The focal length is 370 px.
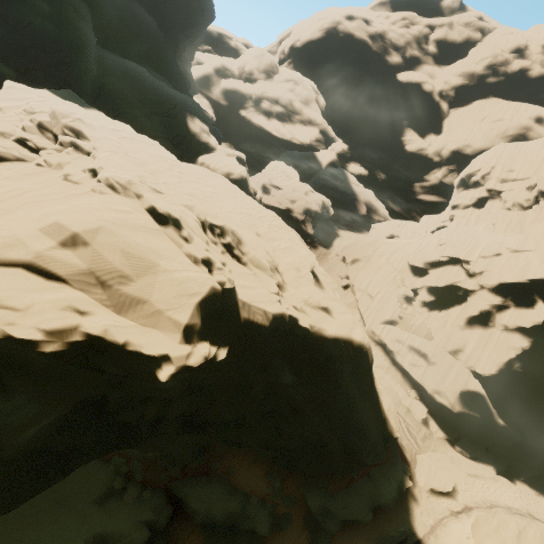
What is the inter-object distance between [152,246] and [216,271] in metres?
2.93

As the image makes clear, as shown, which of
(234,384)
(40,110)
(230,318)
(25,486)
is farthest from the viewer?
(40,110)

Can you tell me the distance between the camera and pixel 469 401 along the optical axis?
111 ft

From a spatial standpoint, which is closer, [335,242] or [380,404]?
[380,404]

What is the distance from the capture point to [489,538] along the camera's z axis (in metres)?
21.9

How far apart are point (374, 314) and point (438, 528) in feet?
71.2

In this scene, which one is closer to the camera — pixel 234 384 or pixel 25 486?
pixel 25 486

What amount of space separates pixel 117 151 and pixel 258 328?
1243 cm

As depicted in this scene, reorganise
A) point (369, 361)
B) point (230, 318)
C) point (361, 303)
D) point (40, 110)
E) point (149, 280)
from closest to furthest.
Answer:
point (149, 280) → point (230, 318) → point (40, 110) → point (369, 361) → point (361, 303)

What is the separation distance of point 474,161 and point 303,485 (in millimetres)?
58073

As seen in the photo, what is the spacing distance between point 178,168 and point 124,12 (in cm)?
2798

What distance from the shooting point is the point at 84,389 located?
38.5ft

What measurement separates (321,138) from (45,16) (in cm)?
5437

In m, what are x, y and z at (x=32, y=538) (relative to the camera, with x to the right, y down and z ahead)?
(-10.48, 11.66, 17.00)

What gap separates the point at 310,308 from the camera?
22787 mm

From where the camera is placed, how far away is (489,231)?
153ft

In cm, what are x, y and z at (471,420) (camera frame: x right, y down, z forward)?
(1848, 1361, 3384)

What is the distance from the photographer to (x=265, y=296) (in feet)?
61.3

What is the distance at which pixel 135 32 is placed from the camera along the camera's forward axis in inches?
1788

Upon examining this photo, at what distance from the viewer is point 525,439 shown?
111ft

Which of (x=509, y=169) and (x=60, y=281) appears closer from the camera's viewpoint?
(x=60, y=281)

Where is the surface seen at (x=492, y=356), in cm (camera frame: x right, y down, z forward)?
(2079, 786, 3418)

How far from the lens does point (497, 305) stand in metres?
35.6
